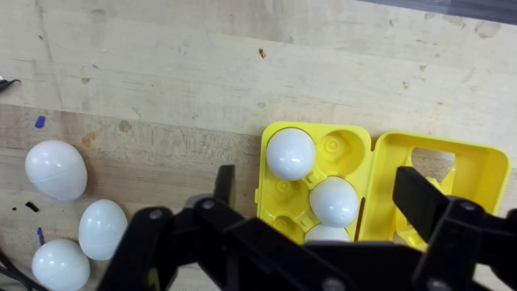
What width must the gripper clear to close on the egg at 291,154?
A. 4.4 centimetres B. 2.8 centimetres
A.
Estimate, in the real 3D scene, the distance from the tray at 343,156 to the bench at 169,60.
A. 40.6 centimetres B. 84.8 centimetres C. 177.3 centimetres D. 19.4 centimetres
D.
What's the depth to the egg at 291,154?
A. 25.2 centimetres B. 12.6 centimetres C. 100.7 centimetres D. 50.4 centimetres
A.
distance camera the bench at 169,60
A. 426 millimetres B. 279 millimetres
B.
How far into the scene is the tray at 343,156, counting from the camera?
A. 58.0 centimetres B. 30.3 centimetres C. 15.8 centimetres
B.
